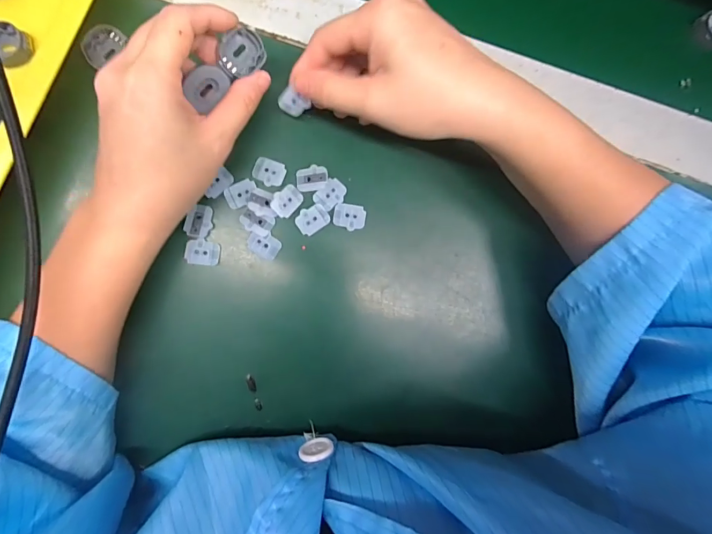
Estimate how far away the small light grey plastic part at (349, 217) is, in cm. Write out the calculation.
Endpoints: (332, 218), (366, 217)
Physical span ≈ 2.3 cm
Span in the image = sqrt((366 - 332)^2 + (218 - 217)^2) = 34 px
Focal length ≈ 390 px
Distance from the camera = focal length * physical span / span in the image = 390 * 2.3 / 34 = 26.4 cm
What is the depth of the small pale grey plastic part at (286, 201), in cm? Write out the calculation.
Endpoints: (274, 212), (298, 190)
Physical span ≈ 2.2 cm
Span in the image = sqrt((298 - 274)^2 + (212 - 190)^2) = 33 px
Distance from the camera = focal length * physical span / span in the image = 390 * 2.2 / 33 = 26.0 cm
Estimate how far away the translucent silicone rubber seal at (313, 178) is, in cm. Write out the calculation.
Endpoints: (295, 177), (328, 177)
Physical span ≈ 2.2 cm
Span in the image = 328 - 295 = 33 px
Distance from the camera = focal length * physical span / span in the image = 390 * 2.2 / 33 = 26.0 cm
